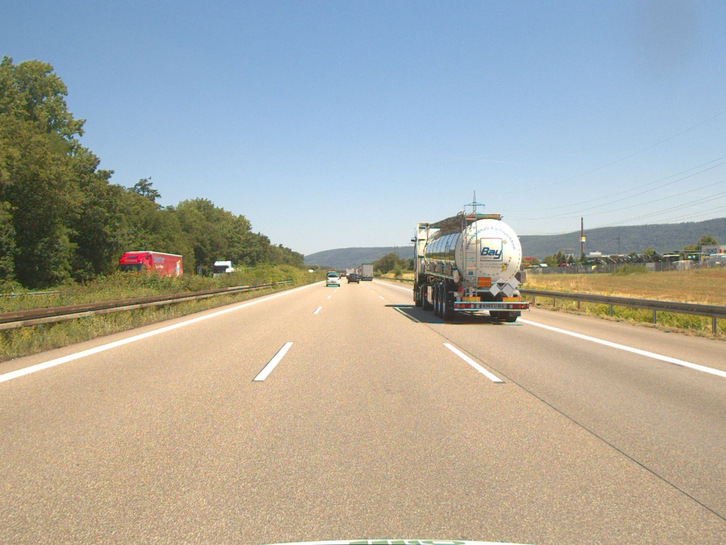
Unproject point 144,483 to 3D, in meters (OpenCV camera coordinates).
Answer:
(-1.62, 1.49, 5.45)

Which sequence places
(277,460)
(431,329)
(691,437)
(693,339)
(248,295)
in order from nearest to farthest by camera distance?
(277,460), (691,437), (693,339), (431,329), (248,295)

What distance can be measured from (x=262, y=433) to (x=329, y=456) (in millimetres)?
1126

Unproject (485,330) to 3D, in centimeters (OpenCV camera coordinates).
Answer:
(346, 156, 2068)

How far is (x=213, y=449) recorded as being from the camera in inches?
256

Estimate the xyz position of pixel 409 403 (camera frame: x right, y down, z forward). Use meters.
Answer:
(0.56, 1.49, 8.78)

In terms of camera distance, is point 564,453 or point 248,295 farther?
point 248,295

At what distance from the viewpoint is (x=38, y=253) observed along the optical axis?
230ft

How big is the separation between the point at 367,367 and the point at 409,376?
1263 millimetres

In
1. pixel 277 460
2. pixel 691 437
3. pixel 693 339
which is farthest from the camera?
pixel 693 339

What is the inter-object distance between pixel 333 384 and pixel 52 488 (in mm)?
5326

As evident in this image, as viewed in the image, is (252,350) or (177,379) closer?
(177,379)

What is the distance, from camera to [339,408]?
846cm

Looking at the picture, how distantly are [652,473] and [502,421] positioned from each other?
2.18 metres

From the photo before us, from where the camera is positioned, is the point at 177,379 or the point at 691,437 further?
the point at 177,379

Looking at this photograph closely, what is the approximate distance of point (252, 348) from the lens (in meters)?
15.2

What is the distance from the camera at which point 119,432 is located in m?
7.13

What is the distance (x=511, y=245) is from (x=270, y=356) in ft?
35.6

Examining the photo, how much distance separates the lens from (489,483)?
5501 millimetres

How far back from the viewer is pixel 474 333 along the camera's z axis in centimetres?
1945

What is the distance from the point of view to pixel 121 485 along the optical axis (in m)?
5.36

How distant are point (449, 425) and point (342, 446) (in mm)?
1416

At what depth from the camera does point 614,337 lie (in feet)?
59.7
